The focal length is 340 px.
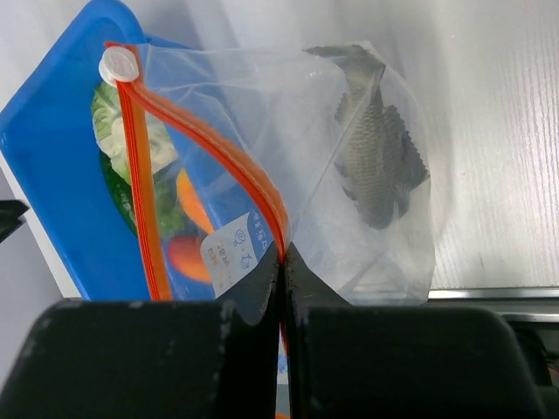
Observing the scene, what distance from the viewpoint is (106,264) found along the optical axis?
0.523m

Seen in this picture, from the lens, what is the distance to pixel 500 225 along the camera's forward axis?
32.1 centimetres

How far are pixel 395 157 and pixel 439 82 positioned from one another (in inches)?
2.97

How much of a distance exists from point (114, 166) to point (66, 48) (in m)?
0.136

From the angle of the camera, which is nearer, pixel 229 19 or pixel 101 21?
pixel 101 21

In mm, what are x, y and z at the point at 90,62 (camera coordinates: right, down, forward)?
(-208, -161, 364)

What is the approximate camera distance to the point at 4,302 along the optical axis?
2.421 feet

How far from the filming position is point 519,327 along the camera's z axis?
0.336m

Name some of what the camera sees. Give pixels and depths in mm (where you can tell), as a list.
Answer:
- zipper (147, 218)
- fish (376, 166): 324 mm

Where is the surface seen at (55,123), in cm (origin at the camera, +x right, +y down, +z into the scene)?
(-30.6, -11.8, 45.3)

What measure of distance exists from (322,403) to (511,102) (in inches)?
13.21

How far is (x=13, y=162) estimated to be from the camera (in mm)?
446

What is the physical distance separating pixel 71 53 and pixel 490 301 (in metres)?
0.495

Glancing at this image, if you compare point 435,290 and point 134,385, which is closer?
point 134,385

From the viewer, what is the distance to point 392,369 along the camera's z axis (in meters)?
0.031

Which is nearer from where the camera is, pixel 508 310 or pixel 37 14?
pixel 508 310

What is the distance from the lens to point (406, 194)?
1.105 ft

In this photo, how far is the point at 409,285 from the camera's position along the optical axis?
36.9 cm
